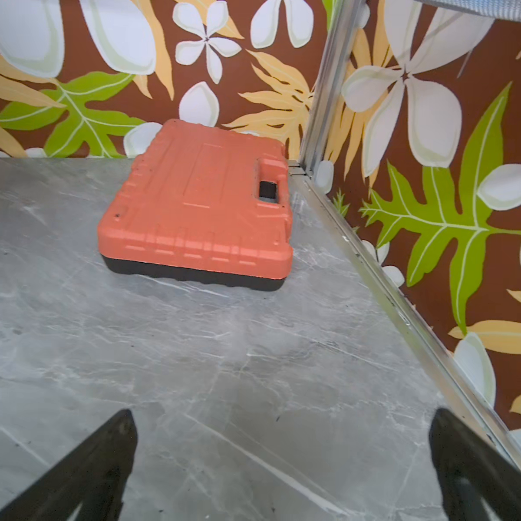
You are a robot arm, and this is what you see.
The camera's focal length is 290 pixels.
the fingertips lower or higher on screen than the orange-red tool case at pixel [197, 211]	lower
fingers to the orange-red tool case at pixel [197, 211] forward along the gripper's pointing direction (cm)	23.5
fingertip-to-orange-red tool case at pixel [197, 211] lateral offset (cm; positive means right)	-8.9
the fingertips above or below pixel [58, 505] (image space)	above
